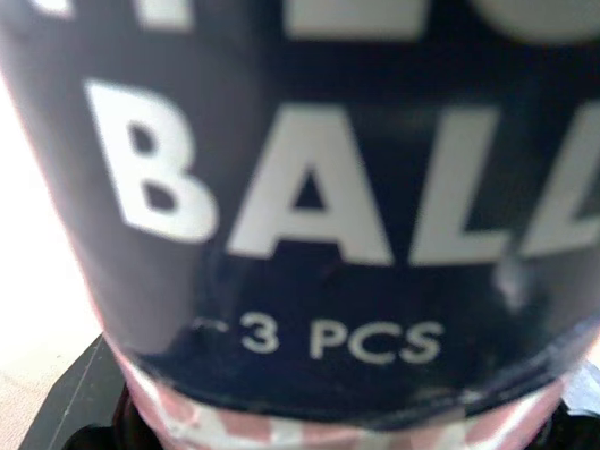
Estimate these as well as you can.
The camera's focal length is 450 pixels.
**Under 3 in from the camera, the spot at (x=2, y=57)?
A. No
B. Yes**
B. Yes

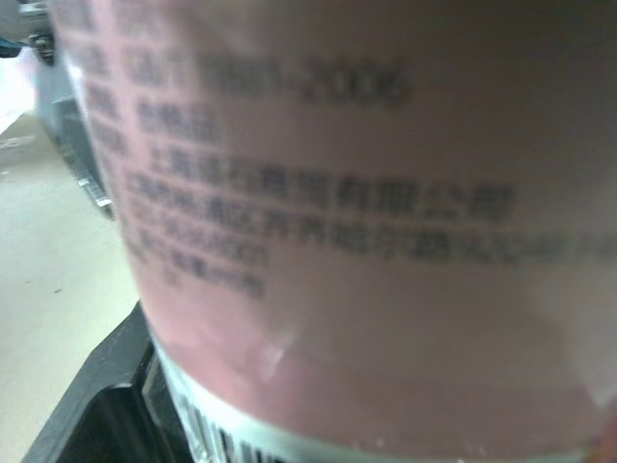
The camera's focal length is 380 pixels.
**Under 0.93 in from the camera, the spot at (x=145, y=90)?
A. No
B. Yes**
A. No

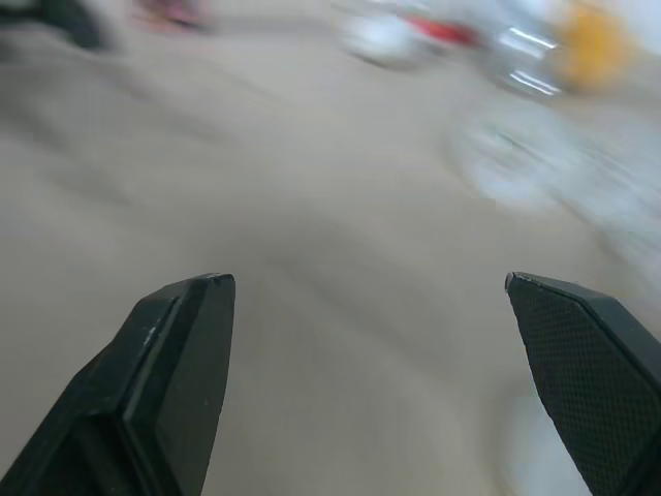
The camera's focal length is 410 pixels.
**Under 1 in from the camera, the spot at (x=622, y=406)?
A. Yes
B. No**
B. No

